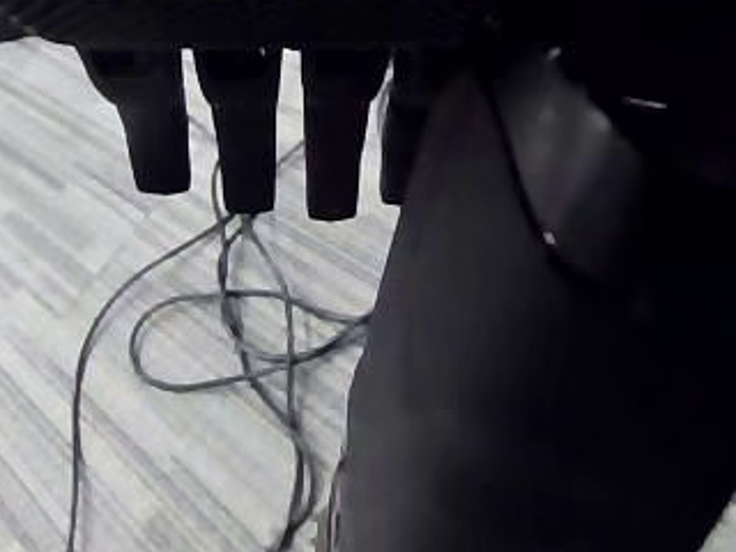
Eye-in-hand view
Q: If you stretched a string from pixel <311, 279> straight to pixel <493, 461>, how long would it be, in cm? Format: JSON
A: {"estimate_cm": 60.6}
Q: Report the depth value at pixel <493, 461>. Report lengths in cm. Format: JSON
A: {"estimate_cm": 6.3}
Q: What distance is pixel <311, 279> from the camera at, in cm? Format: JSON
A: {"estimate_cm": 66.6}
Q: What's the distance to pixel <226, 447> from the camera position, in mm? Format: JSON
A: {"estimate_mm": 613}
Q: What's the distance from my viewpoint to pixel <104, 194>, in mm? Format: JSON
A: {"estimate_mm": 828}
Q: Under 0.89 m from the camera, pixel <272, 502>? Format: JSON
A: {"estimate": true}
